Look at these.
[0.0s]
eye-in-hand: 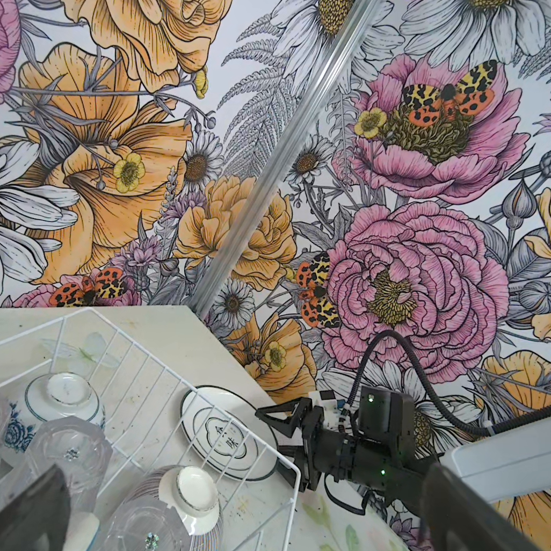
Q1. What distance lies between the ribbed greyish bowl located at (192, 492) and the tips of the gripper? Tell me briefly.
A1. 12.4 inches from the fingertips.

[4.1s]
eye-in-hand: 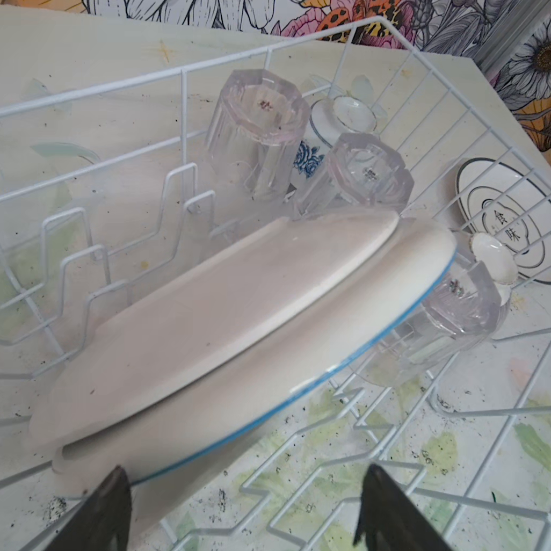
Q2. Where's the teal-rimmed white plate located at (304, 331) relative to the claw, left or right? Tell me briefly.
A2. Hmm, right.

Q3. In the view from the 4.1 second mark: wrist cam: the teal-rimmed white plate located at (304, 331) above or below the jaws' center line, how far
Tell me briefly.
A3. Move 1.3 inches up.

